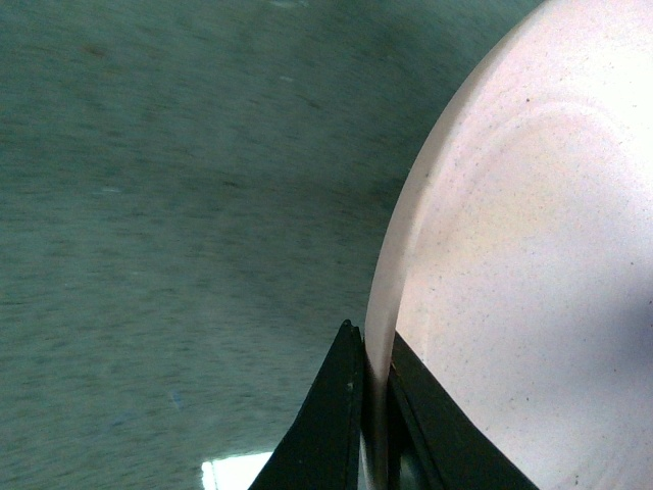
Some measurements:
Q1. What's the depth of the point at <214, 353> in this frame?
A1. 20.5 cm

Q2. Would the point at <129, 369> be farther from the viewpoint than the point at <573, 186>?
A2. yes

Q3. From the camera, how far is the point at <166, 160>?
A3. 19.9 cm

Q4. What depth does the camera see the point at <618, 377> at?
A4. 16.1 cm

